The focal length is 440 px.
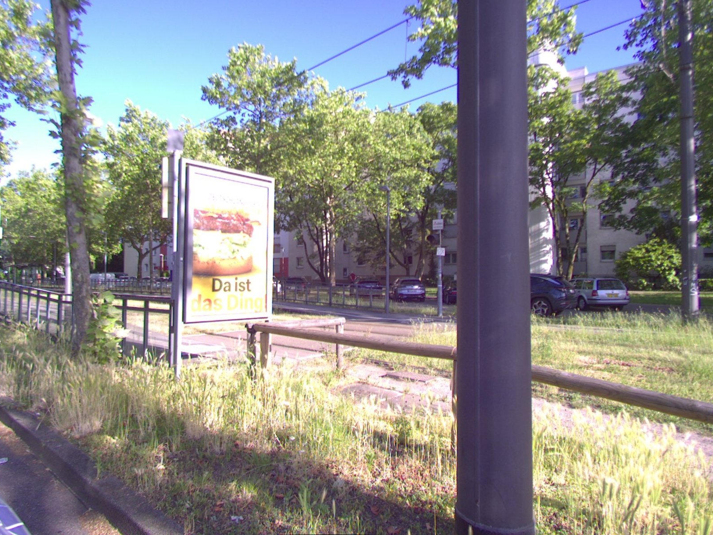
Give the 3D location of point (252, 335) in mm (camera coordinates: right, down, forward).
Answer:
(-2407, 1530, 10105)

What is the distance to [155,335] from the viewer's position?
400 inches

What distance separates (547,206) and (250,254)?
102 ft

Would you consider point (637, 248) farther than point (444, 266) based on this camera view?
No

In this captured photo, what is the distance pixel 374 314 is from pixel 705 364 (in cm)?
1061

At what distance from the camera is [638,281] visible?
37922 millimetres

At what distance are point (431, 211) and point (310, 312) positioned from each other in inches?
1095

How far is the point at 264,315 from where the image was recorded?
6065 mm

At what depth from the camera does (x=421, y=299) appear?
87.3 feet

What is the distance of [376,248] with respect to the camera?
45585mm

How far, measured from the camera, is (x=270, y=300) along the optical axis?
6.21 m

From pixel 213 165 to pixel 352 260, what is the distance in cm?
4802

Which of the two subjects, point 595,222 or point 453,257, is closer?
point 595,222

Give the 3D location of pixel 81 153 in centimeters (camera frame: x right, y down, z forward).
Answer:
(-340, -137, 530)

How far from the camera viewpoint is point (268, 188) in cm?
618

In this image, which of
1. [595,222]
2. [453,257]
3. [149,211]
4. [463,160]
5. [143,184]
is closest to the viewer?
[463,160]

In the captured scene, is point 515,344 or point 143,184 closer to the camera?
point 515,344

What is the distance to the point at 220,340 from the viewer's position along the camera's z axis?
30.8ft

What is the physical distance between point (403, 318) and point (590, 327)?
570 centimetres

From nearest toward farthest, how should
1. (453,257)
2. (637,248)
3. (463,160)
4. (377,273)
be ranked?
(463,160)
(637,248)
(453,257)
(377,273)

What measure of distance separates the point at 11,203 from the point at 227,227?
2538 inches

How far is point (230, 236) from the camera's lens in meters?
5.68

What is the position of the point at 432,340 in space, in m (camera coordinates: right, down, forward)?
(1.53, 1.46, 9.19)
